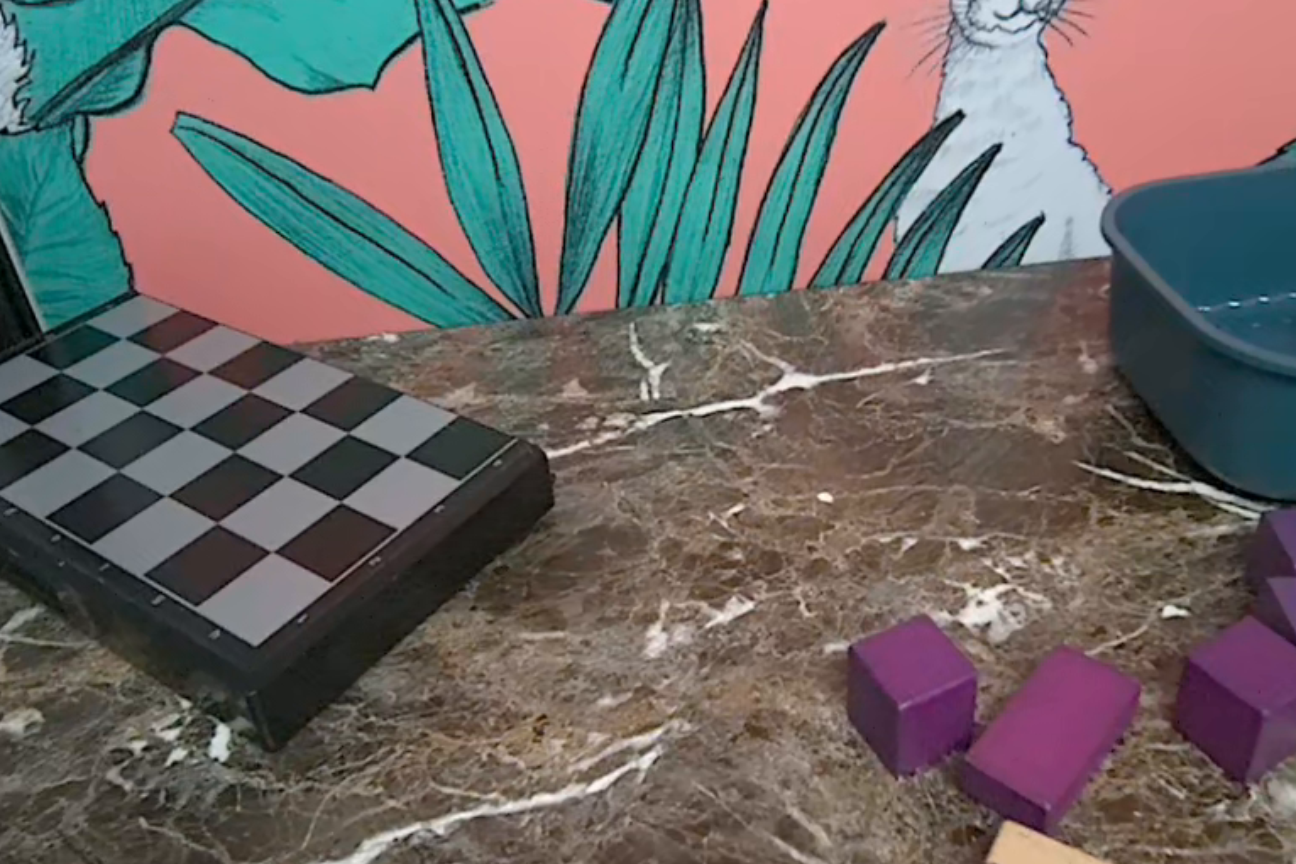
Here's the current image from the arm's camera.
**For the dark blue storage bin seen at (1247, 247) to reach the purple cube seen at (909, 670), which vertical direction in the image does it need to move?
(A) up (B) down**
B

**For grasp planning: is the width of the purple cube seen at (909, 670) more than 100 mm?
(A) No (B) Yes**
A

**Judging by depth from the camera, is the dark blue storage bin seen at (1247, 247) closer or farther than the purple cube seen at (909, 670)?
(A) closer (B) farther**
B

**If the robot picked up the purple cube seen at (909, 670), which horizontal direction would it need to carry it to reach the dark blue storage bin seen at (1247, 247)?
(A) right (B) left**
A

